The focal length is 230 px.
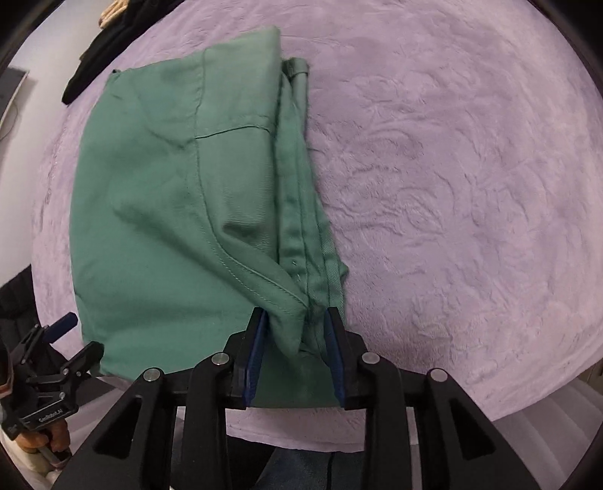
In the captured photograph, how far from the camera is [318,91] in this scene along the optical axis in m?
0.135

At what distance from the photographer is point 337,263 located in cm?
11.9

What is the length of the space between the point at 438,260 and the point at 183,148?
0.507ft

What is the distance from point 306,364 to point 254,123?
0.410 feet

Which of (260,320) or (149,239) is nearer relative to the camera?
(260,320)

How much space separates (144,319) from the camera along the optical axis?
12.8cm

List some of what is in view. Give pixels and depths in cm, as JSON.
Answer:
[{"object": "green garment", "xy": [181, 211], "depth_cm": 11.2}]

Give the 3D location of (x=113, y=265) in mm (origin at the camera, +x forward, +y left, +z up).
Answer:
(125, 127, -6)

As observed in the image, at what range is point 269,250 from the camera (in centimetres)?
10.6

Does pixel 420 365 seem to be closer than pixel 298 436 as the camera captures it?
Yes

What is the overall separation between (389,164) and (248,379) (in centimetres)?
12.9

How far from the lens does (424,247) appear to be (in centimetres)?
11.3

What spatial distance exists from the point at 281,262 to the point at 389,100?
0.127m

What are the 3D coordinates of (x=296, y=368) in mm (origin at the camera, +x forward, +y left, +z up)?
(111, 0, -58)

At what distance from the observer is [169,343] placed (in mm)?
127

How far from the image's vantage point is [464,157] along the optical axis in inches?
4.14

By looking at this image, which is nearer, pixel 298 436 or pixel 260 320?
pixel 260 320

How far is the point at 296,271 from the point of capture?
10.9 centimetres
